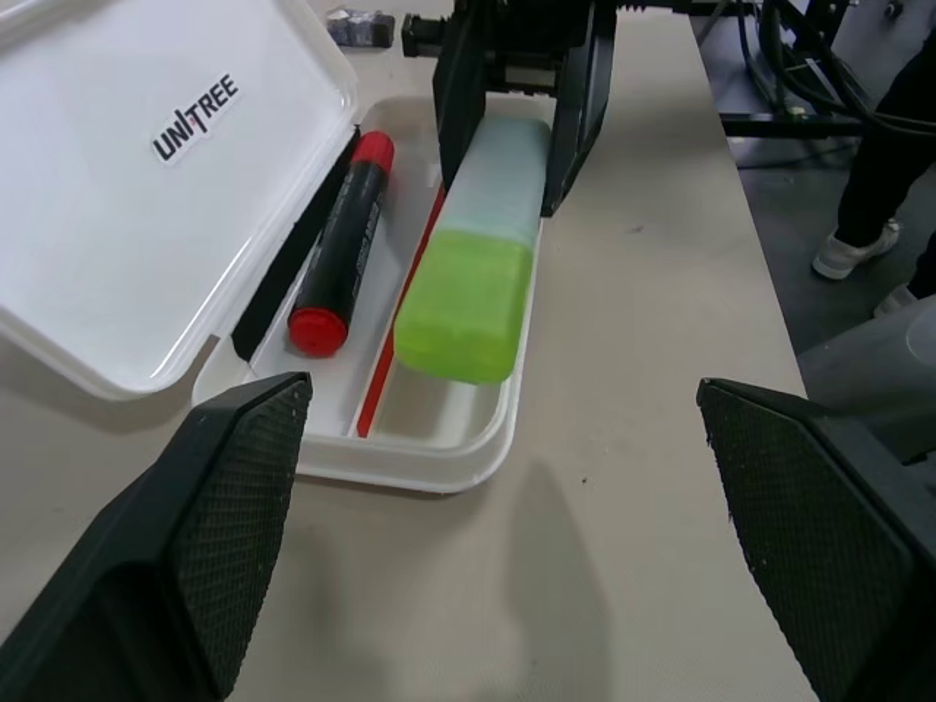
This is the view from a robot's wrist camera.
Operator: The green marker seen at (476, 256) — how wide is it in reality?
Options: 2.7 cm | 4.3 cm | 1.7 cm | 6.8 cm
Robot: 2.7 cm
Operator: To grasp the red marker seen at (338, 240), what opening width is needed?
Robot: 1.7 cm.
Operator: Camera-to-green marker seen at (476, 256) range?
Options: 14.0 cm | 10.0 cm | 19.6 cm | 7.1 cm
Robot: 14.0 cm
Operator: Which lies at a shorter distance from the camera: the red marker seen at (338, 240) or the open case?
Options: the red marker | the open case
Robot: the open case
